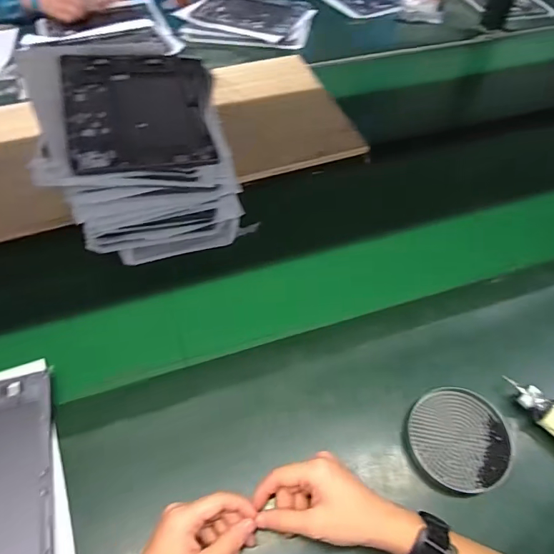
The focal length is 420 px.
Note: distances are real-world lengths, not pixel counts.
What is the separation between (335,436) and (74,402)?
0.985ft

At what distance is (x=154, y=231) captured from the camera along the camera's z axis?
0.595 meters

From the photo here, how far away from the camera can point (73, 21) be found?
102.5 centimetres

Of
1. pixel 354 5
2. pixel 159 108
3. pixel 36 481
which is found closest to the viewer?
pixel 36 481

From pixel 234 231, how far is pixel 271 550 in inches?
16.77

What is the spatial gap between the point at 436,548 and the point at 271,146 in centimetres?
64.0

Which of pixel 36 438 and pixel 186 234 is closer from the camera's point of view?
pixel 36 438

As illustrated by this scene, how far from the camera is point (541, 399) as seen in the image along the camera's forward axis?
0.464m

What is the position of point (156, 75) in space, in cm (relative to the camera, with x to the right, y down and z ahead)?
(-17.2, -28.7, 62.3)

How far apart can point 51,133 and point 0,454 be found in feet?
1.191

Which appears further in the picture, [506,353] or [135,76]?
[135,76]

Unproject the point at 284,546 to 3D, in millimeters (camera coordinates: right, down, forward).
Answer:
(8, 272, 404)

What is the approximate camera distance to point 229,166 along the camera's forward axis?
0.561 meters

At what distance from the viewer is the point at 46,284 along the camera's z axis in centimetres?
78.1

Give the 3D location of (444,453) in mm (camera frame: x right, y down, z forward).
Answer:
(189, 199, 454)

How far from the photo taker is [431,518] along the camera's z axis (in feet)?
1.234

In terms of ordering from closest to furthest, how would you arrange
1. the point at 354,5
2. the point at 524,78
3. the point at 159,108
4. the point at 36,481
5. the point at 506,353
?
1. the point at 36,481
2. the point at 506,353
3. the point at 159,108
4. the point at 354,5
5. the point at 524,78

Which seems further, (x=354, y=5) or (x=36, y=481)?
(x=354, y=5)

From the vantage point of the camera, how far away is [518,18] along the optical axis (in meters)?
1.094

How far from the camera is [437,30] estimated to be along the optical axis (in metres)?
1.040

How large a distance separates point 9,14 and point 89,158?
89.1 centimetres

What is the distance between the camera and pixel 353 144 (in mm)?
742

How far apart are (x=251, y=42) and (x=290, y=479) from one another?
94.8 centimetres
